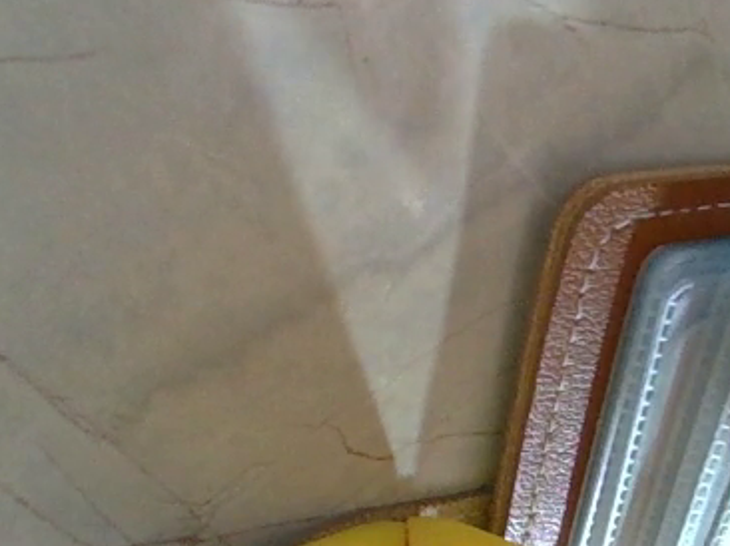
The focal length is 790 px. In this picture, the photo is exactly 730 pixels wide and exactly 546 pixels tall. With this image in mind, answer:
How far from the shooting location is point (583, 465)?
0.09m

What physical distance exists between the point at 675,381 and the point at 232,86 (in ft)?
0.18

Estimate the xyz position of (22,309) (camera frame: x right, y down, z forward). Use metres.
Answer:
(-0.028, 0.003, 0.065)

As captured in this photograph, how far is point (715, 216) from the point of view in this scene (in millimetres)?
77

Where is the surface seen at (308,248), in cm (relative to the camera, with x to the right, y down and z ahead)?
(-0.5, -0.2, 7.0)

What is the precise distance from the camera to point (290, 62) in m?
0.06

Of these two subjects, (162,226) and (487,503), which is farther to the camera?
(487,503)

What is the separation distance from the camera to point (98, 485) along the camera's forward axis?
0.08 m

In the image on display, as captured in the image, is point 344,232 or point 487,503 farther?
point 487,503

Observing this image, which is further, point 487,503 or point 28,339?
point 487,503

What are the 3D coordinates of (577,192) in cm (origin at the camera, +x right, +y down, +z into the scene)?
(2.0, -0.8, 7.4)

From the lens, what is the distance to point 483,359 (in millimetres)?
83

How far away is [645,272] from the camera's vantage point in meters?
0.08

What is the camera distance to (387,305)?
0.247 ft

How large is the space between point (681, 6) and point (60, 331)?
0.200 ft

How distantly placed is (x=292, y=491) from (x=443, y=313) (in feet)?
0.08

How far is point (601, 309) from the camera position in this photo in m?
0.08

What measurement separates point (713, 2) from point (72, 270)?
60 millimetres

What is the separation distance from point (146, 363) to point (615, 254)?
45 mm

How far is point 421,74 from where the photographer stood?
64 mm
